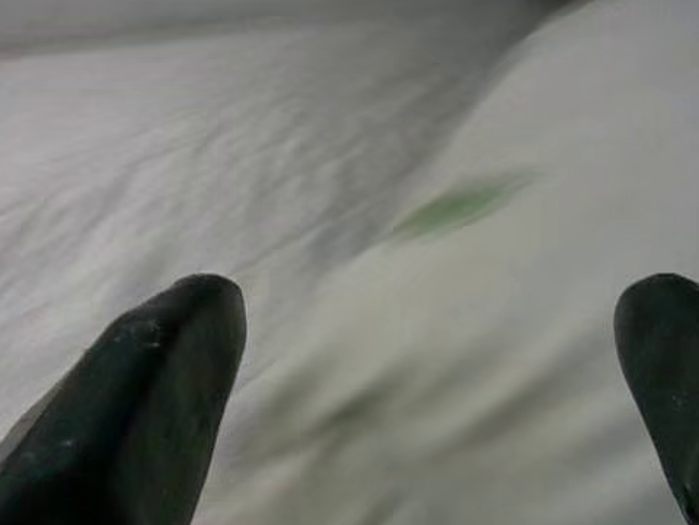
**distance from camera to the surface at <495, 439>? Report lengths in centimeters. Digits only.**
16.1

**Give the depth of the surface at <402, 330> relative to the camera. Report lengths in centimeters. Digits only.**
18.1

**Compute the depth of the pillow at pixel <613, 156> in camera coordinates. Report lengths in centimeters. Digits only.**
18.4

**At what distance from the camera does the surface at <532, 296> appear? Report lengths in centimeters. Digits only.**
16.2

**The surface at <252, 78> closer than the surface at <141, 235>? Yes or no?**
No.

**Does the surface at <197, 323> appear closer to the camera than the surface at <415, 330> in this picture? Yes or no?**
Yes.

